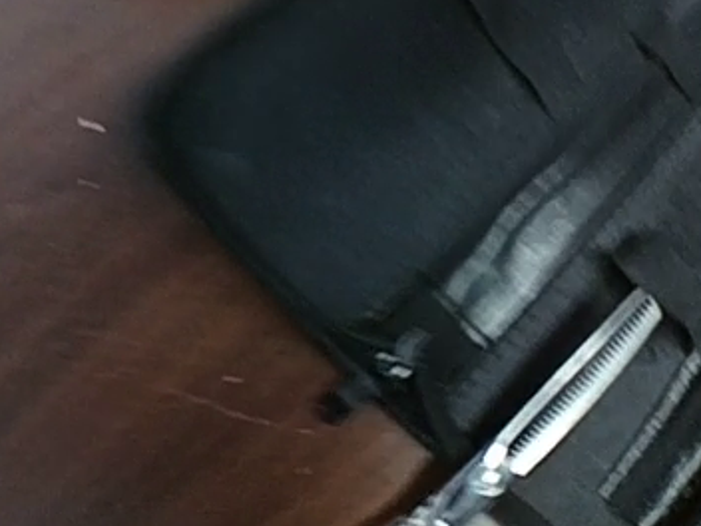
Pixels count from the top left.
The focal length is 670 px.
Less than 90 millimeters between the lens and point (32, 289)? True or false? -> False
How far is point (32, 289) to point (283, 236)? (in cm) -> Approx. 8.9 centimeters
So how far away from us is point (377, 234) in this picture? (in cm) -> Approx. 19.5 centimeters
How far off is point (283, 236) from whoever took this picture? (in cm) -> Approx. 18.9 centimeters
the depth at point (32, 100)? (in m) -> Approx. 0.218 meters
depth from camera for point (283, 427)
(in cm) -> Approx. 19.7 centimeters
